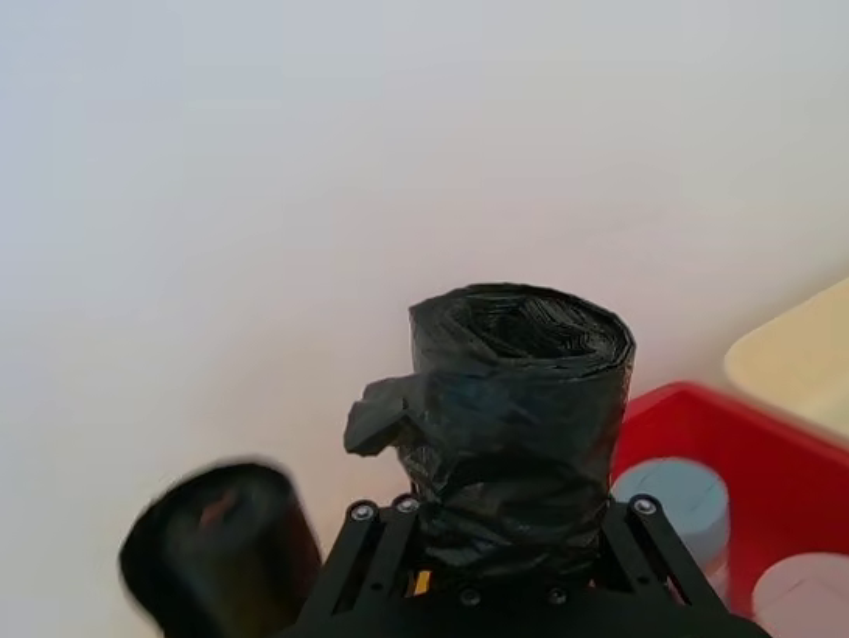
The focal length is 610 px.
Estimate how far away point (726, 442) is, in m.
0.334
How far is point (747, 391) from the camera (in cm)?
33.7
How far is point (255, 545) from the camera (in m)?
0.175
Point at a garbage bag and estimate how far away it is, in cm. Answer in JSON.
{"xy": [521, 413], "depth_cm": 11.2}
